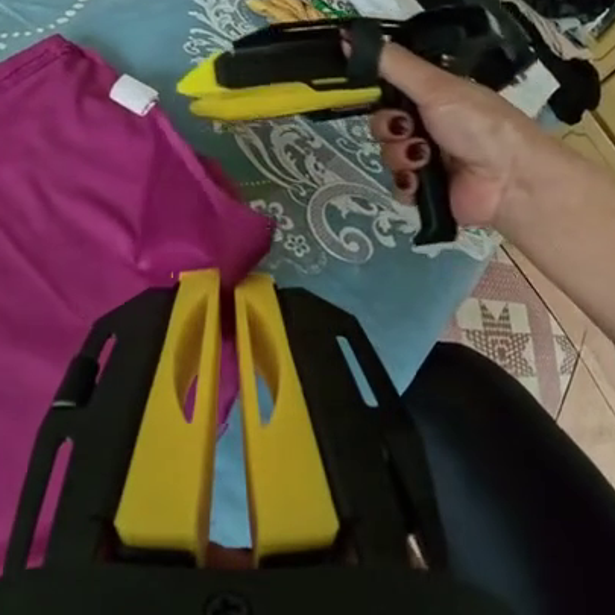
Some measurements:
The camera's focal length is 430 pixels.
1. Determine whether the surface at x=539, y=576 is located at a distance greater than 50 centimetres from the camera. Answer yes or no.
no
2. Say the depth of the surface at x=483, y=242. [centimetres]
The range from the camera to the surface at x=483, y=242 is 51.2 centimetres.
3. Which one is more in the foreground, the surface at x=22, y=43 or the surface at x=20, y=368?
Looking at the surface at x=22, y=43 and the surface at x=20, y=368, the camera sits closer to the surface at x=20, y=368.
4. Which is further into the scene, the surface at x=278, y=479 or the surface at x=79, y=79?
Looking at the surface at x=278, y=479 and the surface at x=79, y=79, the one further back is the surface at x=79, y=79.
5. I need the actual distance from the surface at x=495, y=427 to the surface at x=20, y=368, not the on-screen one. [centimetres]
Taking depth into account, the surface at x=495, y=427 and the surface at x=20, y=368 are 41.1 centimetres apart.
6. What depth does the camera see the surface at x=495, y=427 at (centimetres)?
The picture puts the surface at x=495, y=427 at a depth of 38.4 centimetres.
7. Could you tell me how far apart the surface at x=278, y=479 and the surface at x=79, y=79 really are (centimetres)?
From the surface at x=278, y=479 to the surface at x=79, y=79 it is 42.0 centimetres.
